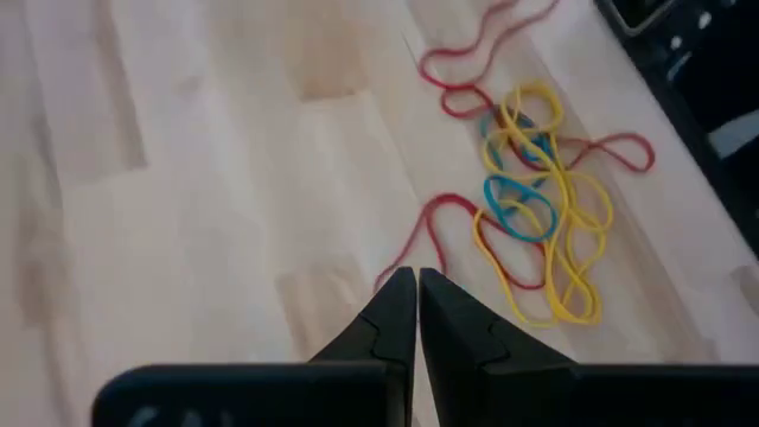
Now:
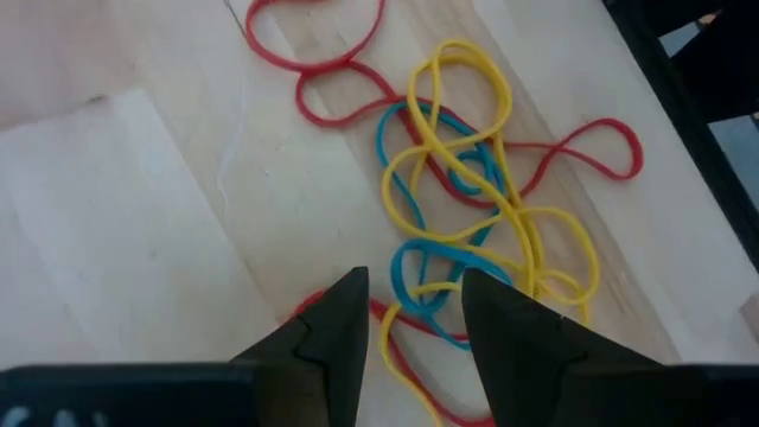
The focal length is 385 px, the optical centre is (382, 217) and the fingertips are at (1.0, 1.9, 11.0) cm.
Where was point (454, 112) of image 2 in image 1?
[527, 116]
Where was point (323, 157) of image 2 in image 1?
[452, 131]
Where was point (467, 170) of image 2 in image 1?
[532, 146]
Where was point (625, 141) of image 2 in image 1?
[643, 149]
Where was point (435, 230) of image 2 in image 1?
[509, 172]
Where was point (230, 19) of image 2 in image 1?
[412, 59]
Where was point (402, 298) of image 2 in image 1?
[488, 202]
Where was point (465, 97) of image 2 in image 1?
[534, 109]
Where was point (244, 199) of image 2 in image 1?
[412, 148]
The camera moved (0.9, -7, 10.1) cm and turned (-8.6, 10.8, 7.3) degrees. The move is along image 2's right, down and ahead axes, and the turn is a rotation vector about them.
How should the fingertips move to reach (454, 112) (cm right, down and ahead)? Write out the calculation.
In image 1: (527, 116)
Lens distortion: small
Without the rotation = (527, 116) rotated by (8.6, -10.8, -7.3) degrees = (437, 44)
Shift in y = 44 - 112 = -68 px
Pixels from centre = 44 - 217 = -173 px
Depth = (focal length * move down - pixels from centre * move ahead) / shift = (385 * (-7) - (-173) * 10.1) / (-68) = (-2695 - (-1747.3)) / (-68) = -947.7 / (-68) = 13.9 cm
Right of the camera = (x - centre x) * depth / focal length = (454 - 382) * 13.9 / 385 = 2.6 cm
Down from the camera = (y - centre y) * depth / focal length = (112 - 217) * 13.9 / 385 = -3.8 cm
From the fingertips = (right, down, depth) - fingertips = (2.6, -3.8, 13.9) - (1.0, 1.9, 11.0) = (1.6, -5.7, 2.9) cm
Between the fingers? no
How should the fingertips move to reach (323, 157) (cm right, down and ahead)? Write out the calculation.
In image 1: (452, 131)
Lens distortion: small
Without the rotation = (452, 131) rotated by (8.6, -10.8, -7.3) degrees = (365, 65)
Shift in y = 65 - 157 = -92 px
Pixels from centre = 65 - 217 = -152 px
Depth = (focal length * move down - pixels from centre * move ahead) / shift = (385 * (-7) - (-152) * 10.1) / (-92) = (-2695 - (-1535.2)) / (-92) = -1159.8 / (-92) = 12.6 cm
Right of the camera = (x - centre x) * depth / focal length = (323 - 382) * 12.6 / 385 = -1.9 cm
Down from the camera = (y - centre y) * depth / focal length = (157 - 217) * 12.6 / 385 = -2.0 cm
From the fingertips = (right, down, depth) - fingertips = (-1.9, -2.0, 12.6) - (1.0, 1.9, 11.0) = (-2.9, -3.9, 1.6) cm
Between the fingers? no
